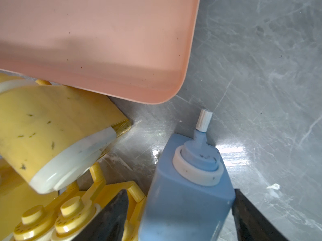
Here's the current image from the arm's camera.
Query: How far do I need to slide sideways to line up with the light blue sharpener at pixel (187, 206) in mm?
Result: 4 mm right
